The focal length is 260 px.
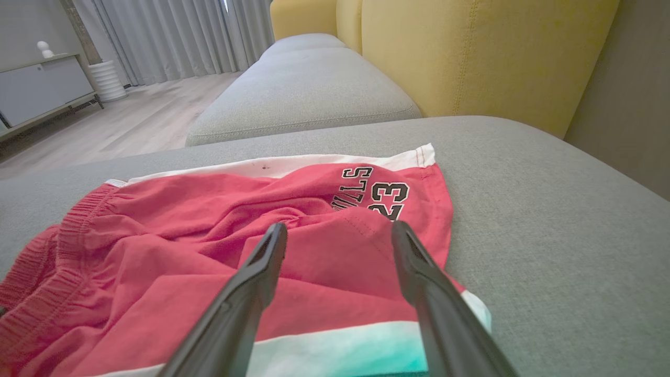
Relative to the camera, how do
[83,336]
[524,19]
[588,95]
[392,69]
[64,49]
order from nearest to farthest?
[83,336], [524,19], [588,95], [392,69], [64,49]

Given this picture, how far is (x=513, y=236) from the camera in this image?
0.617 ft

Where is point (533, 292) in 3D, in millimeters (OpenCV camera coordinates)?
(120, 50, 154)

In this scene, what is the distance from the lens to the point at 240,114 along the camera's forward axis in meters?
0.57

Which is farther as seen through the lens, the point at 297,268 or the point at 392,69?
the point at 392,69

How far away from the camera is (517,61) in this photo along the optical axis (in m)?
0.46

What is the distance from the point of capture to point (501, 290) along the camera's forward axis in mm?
157

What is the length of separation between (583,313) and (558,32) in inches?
21.12

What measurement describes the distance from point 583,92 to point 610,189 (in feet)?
1.47

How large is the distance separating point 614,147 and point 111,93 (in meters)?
3.62

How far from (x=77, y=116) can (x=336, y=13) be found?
2491mm

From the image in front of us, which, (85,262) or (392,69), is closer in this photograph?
(85,262)

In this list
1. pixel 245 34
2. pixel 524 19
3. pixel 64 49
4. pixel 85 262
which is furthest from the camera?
pixel 245 34

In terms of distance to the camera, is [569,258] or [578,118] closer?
[569,258]

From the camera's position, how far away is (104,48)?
2.71 meters

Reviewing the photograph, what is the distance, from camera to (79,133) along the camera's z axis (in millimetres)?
1792

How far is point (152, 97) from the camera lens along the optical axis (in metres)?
2.50

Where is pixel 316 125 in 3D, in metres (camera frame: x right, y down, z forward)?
(-0.040, -0.178, 0.544)

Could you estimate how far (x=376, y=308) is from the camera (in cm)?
12.9

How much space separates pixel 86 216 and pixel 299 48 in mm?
1587

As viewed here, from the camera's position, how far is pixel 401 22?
0.72 metres

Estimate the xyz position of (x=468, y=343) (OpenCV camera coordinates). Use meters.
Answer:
(0.032, 0.033, 0.062)

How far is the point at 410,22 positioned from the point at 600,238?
0.69m
